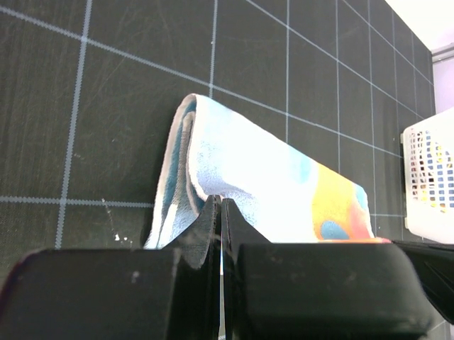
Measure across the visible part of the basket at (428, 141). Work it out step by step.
Physical size ≈ 20.3 cm
Edges: (427, 119), (427, 238)
Apparent size = 238 - 119 = 119 px
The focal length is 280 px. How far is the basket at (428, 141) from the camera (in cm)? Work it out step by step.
Distance = focal length × physical size / apparent size = 280 × 20.3 / 119 = 47.8 cm
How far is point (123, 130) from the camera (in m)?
0.195
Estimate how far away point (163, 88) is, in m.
0.218
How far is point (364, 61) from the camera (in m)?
0.450
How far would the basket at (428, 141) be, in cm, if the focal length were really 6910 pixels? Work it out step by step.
Distance = focal length × physical size / apparent size = 6910 × 20.3 / 119 = 1178.8 cm
